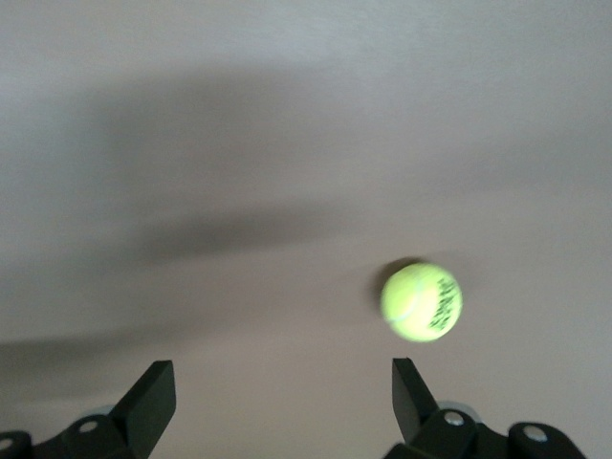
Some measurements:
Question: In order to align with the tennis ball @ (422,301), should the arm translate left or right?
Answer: It's right for the tennis ball @ (422,301).

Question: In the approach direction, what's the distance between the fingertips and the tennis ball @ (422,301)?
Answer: Still 15 centimeters.

